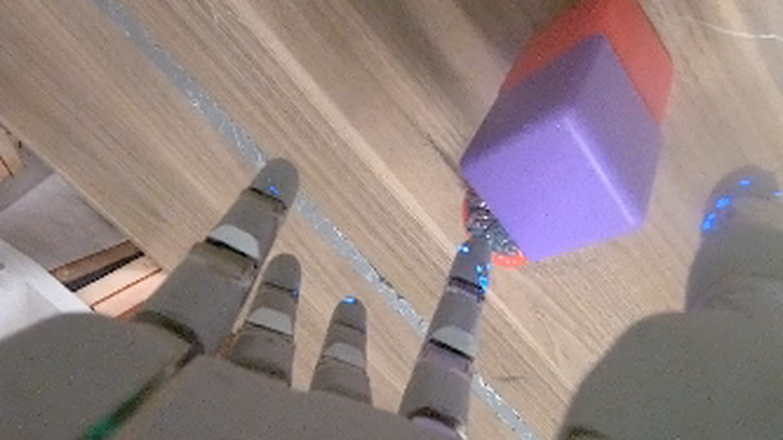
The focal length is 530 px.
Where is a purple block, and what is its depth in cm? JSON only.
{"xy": [560, 156], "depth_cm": 13.6}
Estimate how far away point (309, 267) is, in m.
0.399
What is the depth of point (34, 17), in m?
0.343
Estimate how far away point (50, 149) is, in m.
0.458
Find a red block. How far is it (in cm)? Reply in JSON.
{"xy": [607, 12], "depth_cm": 15.9}
